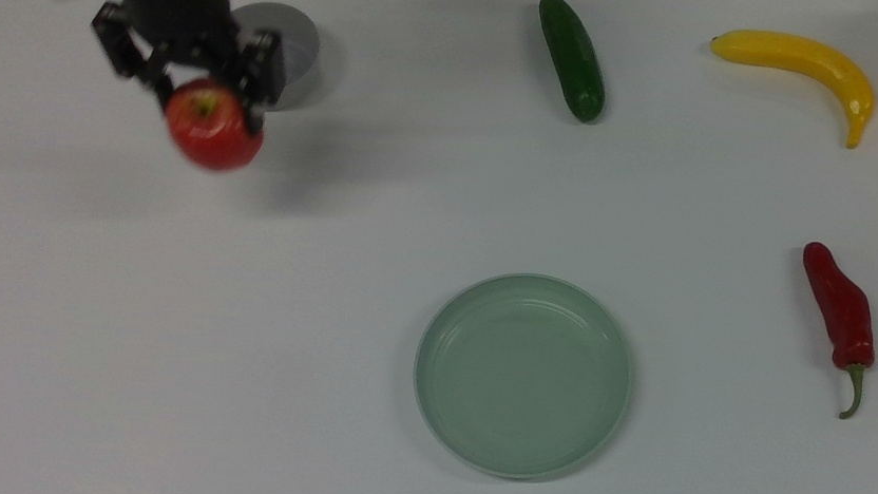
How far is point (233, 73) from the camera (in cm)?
74.3
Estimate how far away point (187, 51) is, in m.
0.725
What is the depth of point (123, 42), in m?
0.740
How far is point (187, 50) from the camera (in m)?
0.725
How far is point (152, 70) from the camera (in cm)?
74.0
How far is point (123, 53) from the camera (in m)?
0.742
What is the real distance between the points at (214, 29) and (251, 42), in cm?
2.7
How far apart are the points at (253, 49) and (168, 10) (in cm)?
7.4
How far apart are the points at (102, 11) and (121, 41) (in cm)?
2.7
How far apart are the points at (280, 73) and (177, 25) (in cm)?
9.6
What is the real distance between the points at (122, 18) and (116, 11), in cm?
0.9
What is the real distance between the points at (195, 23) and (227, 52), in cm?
4.3
